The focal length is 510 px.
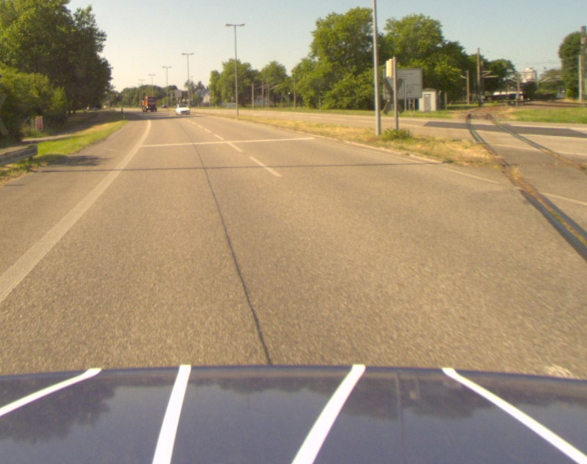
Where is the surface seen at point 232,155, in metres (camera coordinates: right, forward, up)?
(-2.08, 16.86, 2.47)

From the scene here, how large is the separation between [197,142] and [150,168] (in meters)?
9.71

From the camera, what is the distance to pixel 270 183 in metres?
11.0

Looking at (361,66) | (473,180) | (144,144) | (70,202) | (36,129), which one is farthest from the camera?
(361,66)

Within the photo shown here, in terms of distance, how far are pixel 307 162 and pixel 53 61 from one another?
51.4 m

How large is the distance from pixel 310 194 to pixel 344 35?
7372 centimetres

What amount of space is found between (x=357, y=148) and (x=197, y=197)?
9.68 m

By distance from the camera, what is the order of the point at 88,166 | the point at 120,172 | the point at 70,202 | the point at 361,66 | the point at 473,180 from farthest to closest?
the point at 361,66 > the point at 88,166 > the point at 120,172 > the point at 473,180 > the point at 70,202

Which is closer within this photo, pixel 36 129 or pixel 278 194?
pixel 278 194

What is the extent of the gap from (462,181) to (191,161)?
24.2ft

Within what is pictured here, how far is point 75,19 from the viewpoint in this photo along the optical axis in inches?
2127

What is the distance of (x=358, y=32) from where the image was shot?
255 feet

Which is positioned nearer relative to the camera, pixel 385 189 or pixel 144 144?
pixel 385 189

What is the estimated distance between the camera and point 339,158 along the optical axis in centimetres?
1551

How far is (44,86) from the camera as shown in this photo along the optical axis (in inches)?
1673

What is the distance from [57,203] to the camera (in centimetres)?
873

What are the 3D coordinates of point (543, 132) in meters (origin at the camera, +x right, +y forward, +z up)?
(11.33, 26.61, 4.88)

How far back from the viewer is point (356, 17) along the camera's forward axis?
77186 millimetres

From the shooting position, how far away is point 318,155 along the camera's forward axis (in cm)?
1628

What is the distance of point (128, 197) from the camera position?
9.31 meters

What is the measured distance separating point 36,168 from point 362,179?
28.3 feet

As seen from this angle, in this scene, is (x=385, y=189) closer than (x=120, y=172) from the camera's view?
Yes

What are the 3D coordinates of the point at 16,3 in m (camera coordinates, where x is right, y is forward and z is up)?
(-33.04, 52.28, 26.44)
